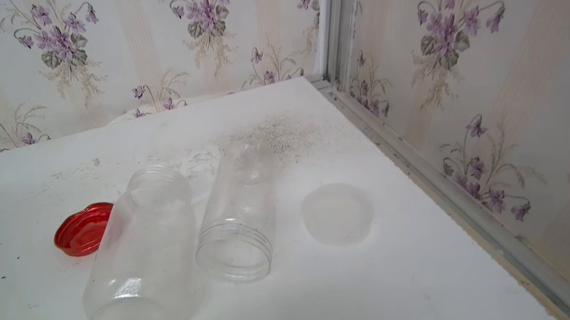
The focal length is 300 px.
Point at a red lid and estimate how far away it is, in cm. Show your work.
Position in the image: (79, 233)
Endpoints: (71, 255), (90, 205)
Size in the image = √((90 - 71)² + (255 - 205)²) = 53 px
Actual size ≈ 5.8 cm
Distance from the camera = focal length · actual size / size in the image = 300 · 5.8 / 53 = 32.8 cm
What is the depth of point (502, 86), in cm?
31.2
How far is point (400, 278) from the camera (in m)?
0.25
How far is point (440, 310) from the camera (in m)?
0.23
